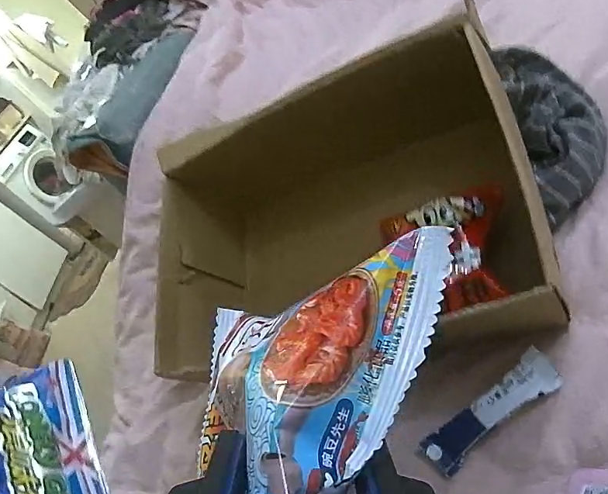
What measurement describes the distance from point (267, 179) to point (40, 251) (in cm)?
262.6

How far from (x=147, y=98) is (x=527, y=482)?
739 millimetres

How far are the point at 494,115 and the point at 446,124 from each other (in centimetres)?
4.0

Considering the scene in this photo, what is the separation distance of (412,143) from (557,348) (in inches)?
8.08

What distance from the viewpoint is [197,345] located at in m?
0.379

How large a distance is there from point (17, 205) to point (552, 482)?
294.6 centimetres

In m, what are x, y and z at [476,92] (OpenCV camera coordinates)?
(0.126, -0.118, 0.326)

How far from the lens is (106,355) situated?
1.676 m

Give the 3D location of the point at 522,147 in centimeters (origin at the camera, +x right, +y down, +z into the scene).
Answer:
(13.5, -6.6, 27.3)

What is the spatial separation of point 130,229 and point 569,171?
51.6 cm

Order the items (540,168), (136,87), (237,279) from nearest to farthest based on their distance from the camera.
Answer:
1. (540,168)
2. (237,279)
3. (136,87)

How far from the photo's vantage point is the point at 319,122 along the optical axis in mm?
362

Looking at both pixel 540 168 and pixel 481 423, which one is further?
pixel 540 168

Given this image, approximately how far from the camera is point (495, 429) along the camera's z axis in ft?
0.813

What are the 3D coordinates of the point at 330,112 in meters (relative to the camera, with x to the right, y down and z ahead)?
(0.020, -0.102, 0.352)

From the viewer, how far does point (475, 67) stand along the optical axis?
0.302 m

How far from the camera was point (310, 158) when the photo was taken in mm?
403

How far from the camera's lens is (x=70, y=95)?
40.74 inches

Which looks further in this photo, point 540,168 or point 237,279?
point 237,279

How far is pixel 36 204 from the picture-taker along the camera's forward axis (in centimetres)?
256.2

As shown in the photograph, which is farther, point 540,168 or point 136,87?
point 136,87

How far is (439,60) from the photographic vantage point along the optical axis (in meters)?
0.300

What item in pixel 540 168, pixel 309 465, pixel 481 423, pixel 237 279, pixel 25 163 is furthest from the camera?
pixel 25 163
